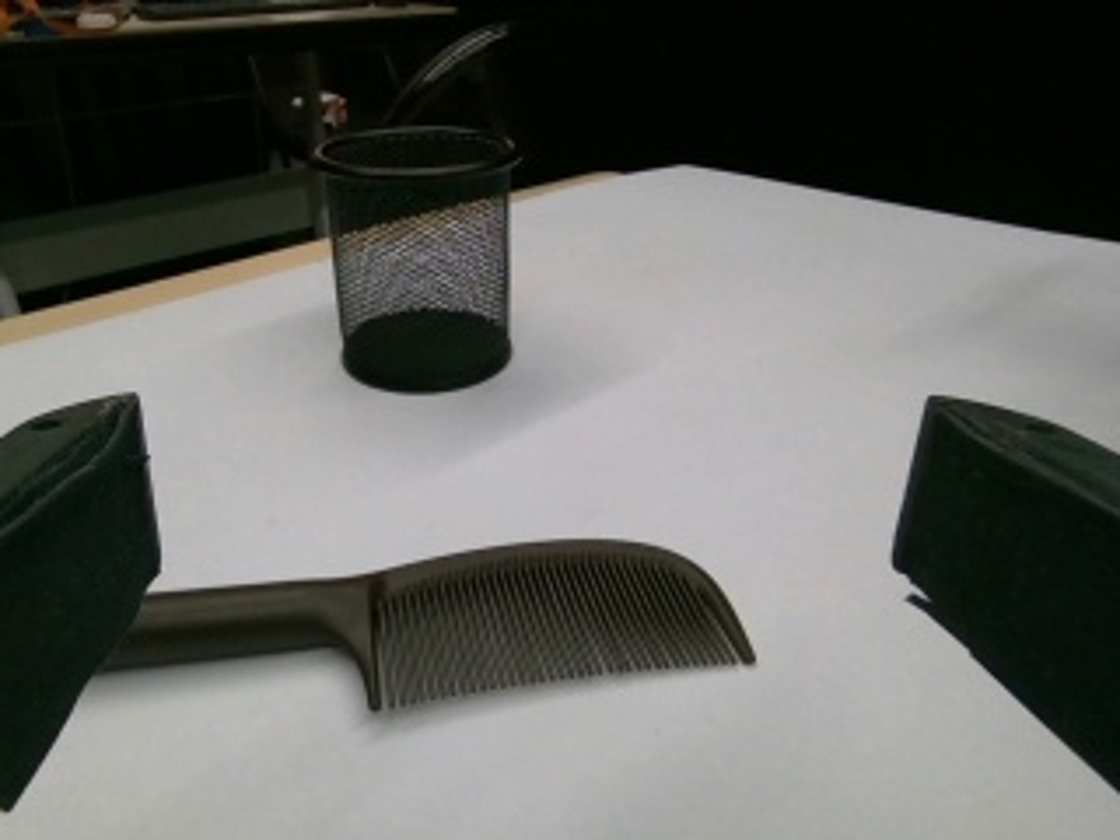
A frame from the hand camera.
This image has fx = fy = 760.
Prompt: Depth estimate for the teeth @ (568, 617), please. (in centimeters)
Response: ~21.8 cm

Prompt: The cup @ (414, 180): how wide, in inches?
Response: ~3.0 in

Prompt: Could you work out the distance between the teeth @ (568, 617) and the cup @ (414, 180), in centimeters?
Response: ~17.1 cm

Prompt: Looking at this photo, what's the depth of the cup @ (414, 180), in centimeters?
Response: ~28.9 cm

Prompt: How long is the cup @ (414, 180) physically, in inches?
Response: ~4.9 in

